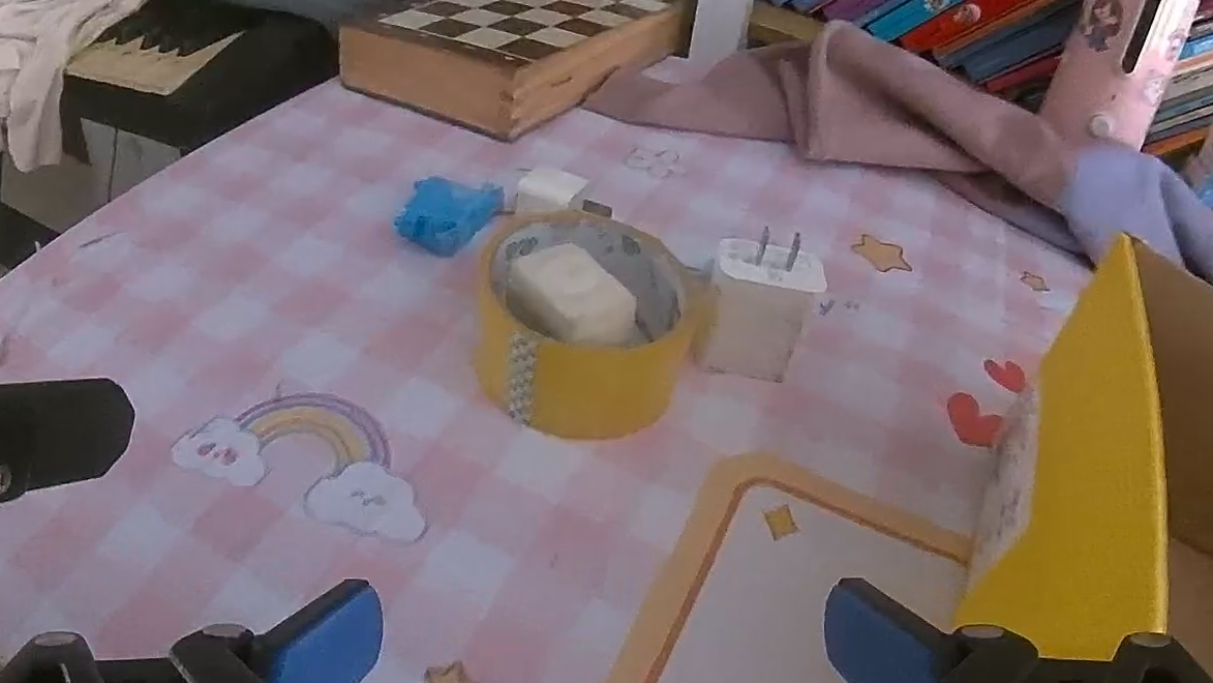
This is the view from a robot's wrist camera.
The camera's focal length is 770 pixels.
In a left-right mirrored copy of the photo, which side of the white charger is the blue toy on, left or right? right
If you swept your eyes up from the bottom edge of the picture, which of the yellow tape roll or the blue toy would you come to first? the yellow tape roll
After a pan to centre the open yellow box seen at (1101, 463) that stops halfway, on which side of centre does the open yellow box seen at (1101, 463) remain, left or right? right
Told to pick the object farther left in the photo, which should the robot choose: the white charger or the blue toy? the blue toy
